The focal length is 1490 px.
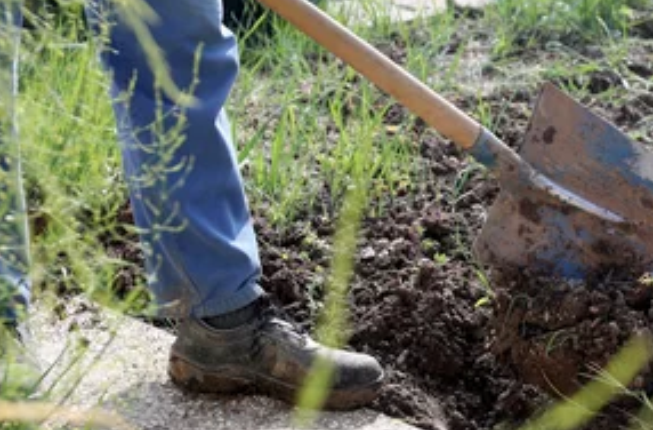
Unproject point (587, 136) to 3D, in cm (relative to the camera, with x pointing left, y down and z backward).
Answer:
(-47, -14, -266)

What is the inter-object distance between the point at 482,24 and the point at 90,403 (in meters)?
2.40

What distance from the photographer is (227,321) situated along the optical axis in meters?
2.50

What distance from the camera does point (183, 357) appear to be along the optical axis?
2.49 m

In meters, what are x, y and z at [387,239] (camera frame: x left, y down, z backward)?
(-0.12, 0.05, -3.05)

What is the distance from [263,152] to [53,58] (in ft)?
1.59

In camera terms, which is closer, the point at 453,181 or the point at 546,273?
the point at 546,273

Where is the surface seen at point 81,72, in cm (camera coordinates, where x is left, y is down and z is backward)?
(51, -30, -313)

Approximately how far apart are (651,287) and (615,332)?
109mm

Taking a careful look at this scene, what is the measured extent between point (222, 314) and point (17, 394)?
118 centimetres

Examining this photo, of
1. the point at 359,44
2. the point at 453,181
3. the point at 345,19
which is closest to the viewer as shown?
the point at 359,44

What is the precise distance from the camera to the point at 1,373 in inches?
53.2

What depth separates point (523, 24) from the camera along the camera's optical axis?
4.39 meters

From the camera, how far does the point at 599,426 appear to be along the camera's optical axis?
8.00ft

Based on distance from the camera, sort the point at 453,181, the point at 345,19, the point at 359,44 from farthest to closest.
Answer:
1. the point at 345,19
2. the point at 453,181
3. the point at 359,44

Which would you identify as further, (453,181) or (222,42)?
(453,181)

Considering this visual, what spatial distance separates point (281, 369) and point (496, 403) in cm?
38

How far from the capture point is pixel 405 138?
11.2ft

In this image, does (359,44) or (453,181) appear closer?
(359,44)

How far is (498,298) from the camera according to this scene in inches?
102

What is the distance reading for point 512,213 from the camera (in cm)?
264

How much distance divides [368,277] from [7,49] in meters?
1.68

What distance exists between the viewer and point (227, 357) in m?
2.46
